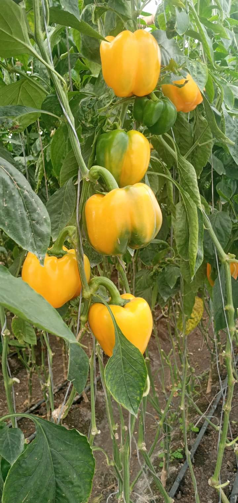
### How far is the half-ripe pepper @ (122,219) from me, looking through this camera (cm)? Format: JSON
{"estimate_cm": 58.1}

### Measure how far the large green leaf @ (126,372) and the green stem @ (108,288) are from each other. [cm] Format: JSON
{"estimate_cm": 10.6}

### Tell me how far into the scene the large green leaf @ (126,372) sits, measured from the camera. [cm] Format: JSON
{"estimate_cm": 57.7}

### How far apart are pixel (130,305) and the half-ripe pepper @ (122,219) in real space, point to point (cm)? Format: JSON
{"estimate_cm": 11.2}

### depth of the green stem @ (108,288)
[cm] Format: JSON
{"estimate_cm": 61.2}

